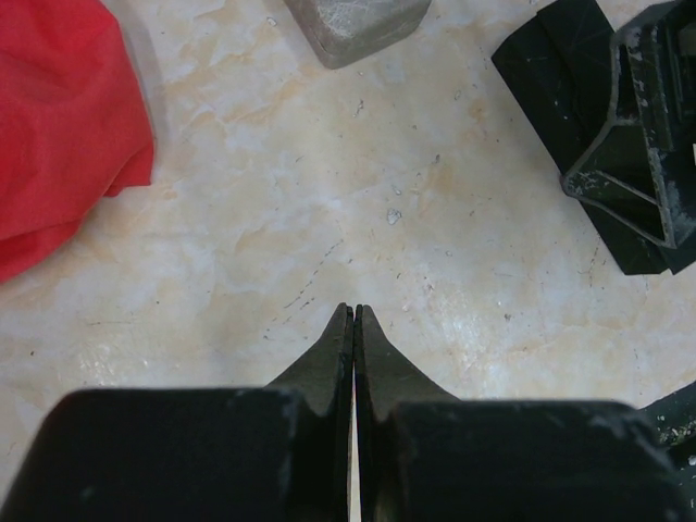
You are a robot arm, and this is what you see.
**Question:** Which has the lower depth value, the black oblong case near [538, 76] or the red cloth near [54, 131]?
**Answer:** the red cloth

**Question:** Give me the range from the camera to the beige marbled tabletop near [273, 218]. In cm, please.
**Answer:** 23.1 centimetres

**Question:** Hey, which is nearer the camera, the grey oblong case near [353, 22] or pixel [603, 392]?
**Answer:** the grey oblong case near [353, 22]

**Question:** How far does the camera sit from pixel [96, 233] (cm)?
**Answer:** 21.5 centimetres

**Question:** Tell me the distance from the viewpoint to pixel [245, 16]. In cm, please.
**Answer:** 23.6 centimetres

